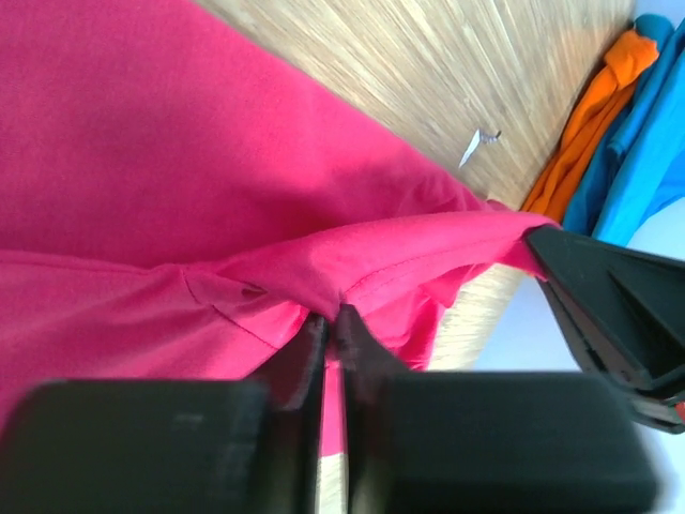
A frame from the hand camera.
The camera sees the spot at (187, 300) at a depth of 14.0 cm.
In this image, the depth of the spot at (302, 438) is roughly 4.9 cm.
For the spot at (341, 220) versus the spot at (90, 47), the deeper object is the spot at (341, 220).
